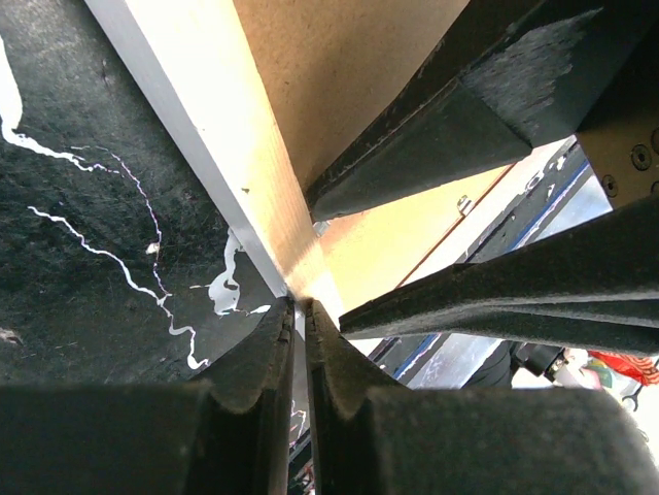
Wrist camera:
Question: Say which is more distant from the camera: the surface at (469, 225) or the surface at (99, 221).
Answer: the surface at (469, 225)

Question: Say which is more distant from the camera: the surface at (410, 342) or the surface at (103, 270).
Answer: the surface at (410, 342)

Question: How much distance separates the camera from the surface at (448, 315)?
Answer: about 0.10 m

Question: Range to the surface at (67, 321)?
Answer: about 0.10 m

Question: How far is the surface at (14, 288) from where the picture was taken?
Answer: about 0.09 m

